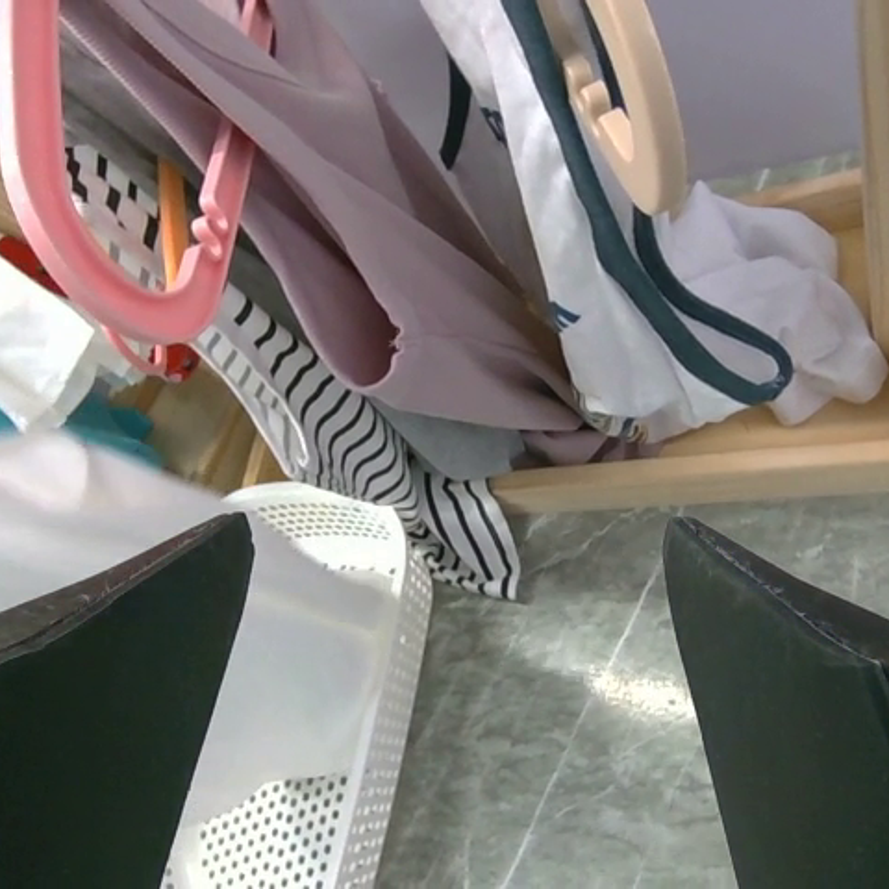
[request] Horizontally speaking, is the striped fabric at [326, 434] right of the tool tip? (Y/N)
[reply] N
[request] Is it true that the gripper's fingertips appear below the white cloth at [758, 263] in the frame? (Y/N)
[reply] Y.
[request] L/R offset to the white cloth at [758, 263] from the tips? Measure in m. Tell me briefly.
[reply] Approximately 0.202 m to the right.
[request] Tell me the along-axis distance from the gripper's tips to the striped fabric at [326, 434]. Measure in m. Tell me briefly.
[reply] Still 0.202 m.
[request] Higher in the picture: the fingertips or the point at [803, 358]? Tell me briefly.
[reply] In the picture, the point at [803, 358] appears higher than the fingertips.
